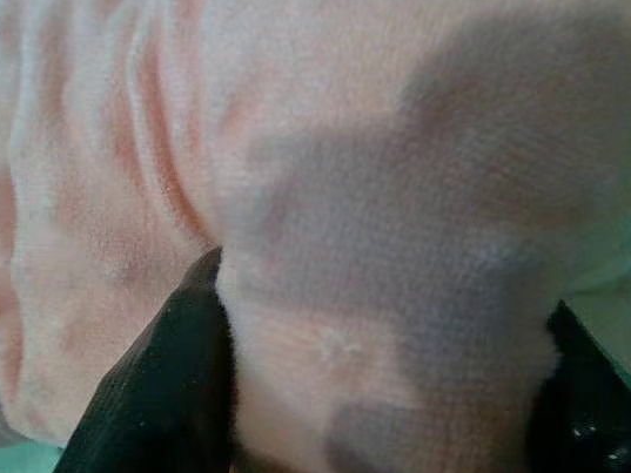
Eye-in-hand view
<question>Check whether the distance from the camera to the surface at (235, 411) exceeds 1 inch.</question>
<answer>yep</answer>
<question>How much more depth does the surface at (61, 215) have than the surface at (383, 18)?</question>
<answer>1.7 inches</answer>
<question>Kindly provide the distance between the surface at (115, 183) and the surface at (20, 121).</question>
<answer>1.4 inches</answer>
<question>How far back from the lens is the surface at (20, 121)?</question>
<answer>4.5 inches</answer>
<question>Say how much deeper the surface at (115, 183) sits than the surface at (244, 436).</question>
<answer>1.2 inches</answer>
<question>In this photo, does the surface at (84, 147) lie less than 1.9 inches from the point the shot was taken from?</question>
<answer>nope</answer>
